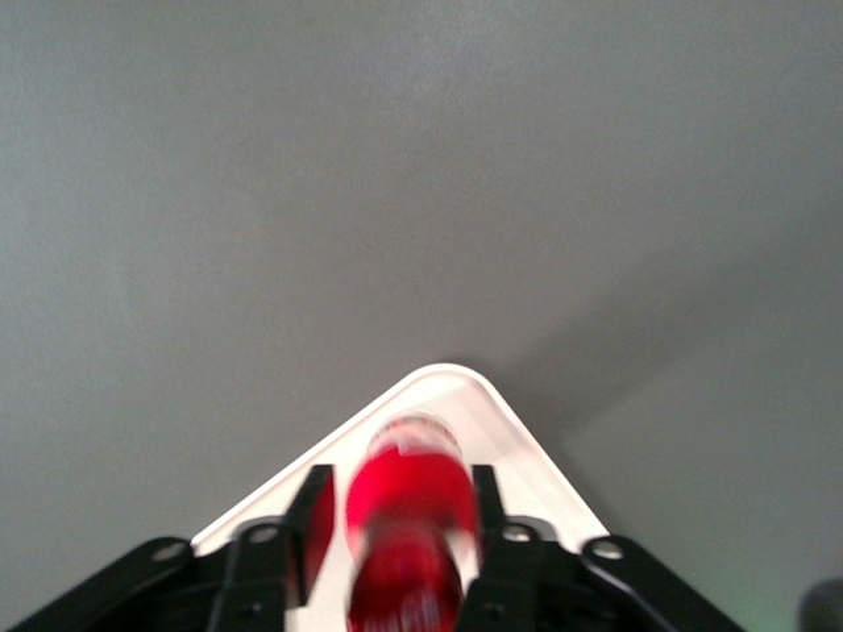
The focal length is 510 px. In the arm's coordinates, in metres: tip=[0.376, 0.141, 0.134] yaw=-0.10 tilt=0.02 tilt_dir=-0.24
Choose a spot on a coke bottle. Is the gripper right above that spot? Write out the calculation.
Coke bottle: pixel (410, 507)
Spot straight below the gripper: (395, 491)
Gap right in the image ≈ 0.005 m
Gap up in the image ≈ 0.008 m, ignoring height (the point only appears below the landing spot because of the viewpoint)
Image right, in the arm's axes = (cos(yaw), sin(yaw)) = (cos(-0.10), sin(-0.10)) = (0.995, -0.100)
Image up, in the arm's axes = (-sin(yaw), cos(yaw)) = (0.100, 0.995)
Move = gap right × image right + gap up × image up = 0.005 × (0.995, -0.100) + 0.008 × (0.100, 0.995) = (0.006, 0.007) m
Target = tip + move = (0.376, 0.141) + (0.006, 0.007) = (0.382, 0.148) m
Length of the move = √(0.006² + 0.007²) = 0.009 m
Lined up (within 0.02 m)? 0.009 < 0.02, so yes
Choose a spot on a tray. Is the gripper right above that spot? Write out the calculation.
Tray: pixel (527, 454)
Spot straight below the gripper: (395, 491)
Gap right in the image ≈ 0.067 m
Gap up in the image ≈ -0.044 m, ignoring height (the point only appears above the landing spot because of the viewpoint)
Image right, in the arm's axes = (cos(yaw), sin(yaw)) = (cos(-0.10), sin(-0.10)) = (0.995, -0.100)
Image up, in the arm's axes = (-sin(yaw), cos(yaw)) = (0.100, 0.995)
Move = gap right × image right + gap up × image up = 0.067 × (0.995, -0.100) + (-0.044) × (0.100, 0.995) = (0.062, -0.050) m
Target = tip + move = (0.376, 0.141) + (0.062, -0.050) = (0.438, 0.091) m
Length of the move = √(0.062² + (-0.050)²) = 0.080 m
Lined up (within 0.02 m)? 0.080 ≥ 0.02, so no
